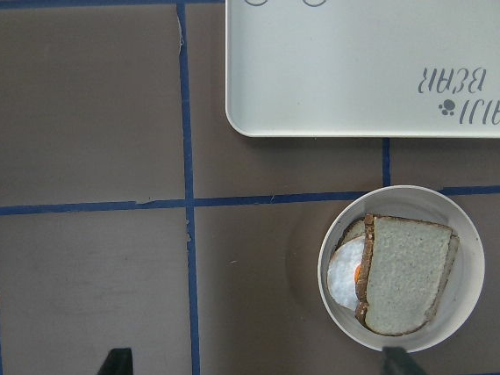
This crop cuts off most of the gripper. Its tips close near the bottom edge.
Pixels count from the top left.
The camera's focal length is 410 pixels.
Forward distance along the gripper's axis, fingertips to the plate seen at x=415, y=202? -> 33.0 centimeters.
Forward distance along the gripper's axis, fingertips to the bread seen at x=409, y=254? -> 30.7 centimeters.
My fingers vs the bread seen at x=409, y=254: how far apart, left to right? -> Right 20.4 centimeters.
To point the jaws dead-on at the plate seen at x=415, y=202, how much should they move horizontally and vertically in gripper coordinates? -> Right 21.9 centimeters, then up 3.4 centimeters.
